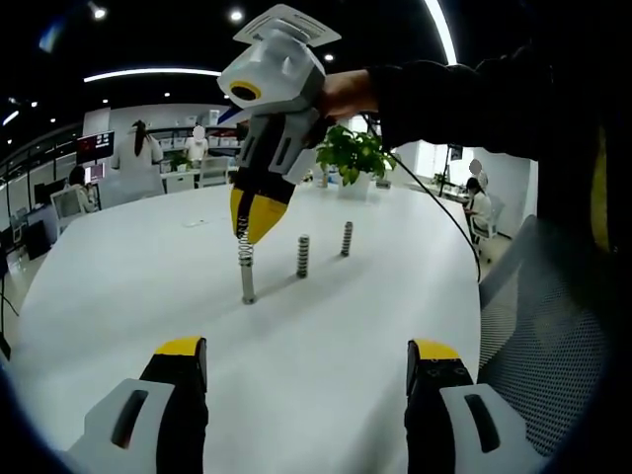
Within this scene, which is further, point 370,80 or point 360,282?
point 360,282

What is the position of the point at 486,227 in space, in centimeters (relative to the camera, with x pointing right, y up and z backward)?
(273.1, 27.6, -241.5)

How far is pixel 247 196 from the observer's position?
190 mm

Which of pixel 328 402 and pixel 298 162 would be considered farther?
pixel 298 162

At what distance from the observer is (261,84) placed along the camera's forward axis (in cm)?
11.8

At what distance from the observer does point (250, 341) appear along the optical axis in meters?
0.172

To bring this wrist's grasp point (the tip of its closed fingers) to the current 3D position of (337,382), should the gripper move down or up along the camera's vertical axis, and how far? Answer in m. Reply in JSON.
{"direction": "down", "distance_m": 0.050}

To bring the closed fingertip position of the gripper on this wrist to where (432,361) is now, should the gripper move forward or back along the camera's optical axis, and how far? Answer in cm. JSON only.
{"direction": "back", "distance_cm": 3.8}

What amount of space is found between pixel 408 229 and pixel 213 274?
50.5cm

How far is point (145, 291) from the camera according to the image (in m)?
0.204

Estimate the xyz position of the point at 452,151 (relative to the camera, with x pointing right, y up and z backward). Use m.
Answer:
(2.128, 1.415, -2.391)

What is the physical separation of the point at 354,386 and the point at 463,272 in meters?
0.330

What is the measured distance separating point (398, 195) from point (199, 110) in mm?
5499

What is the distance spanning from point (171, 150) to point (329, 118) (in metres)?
5.477

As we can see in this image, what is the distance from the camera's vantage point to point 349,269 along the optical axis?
0.314 meters

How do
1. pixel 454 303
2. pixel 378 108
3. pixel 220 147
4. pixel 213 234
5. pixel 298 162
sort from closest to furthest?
pixel 298 162 < pixel 378 108 < pixel 454 303 < pixel 213 234 < pixel 220 147

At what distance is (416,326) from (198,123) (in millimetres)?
5958

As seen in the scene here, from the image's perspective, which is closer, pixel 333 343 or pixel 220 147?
pixel 333 343

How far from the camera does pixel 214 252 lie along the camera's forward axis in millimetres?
329

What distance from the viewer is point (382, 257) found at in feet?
1.187

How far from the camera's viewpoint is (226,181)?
2866mm

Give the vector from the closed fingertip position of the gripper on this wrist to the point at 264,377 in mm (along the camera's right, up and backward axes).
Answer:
(-41, -46, -22)

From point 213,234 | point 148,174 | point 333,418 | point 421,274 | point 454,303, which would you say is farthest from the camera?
point 148,174

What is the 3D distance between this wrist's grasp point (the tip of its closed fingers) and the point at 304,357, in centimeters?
6.1

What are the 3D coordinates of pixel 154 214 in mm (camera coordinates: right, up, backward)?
(-494, 96, -515)

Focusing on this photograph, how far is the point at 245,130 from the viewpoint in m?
3.600

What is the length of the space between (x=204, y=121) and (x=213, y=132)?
468mm
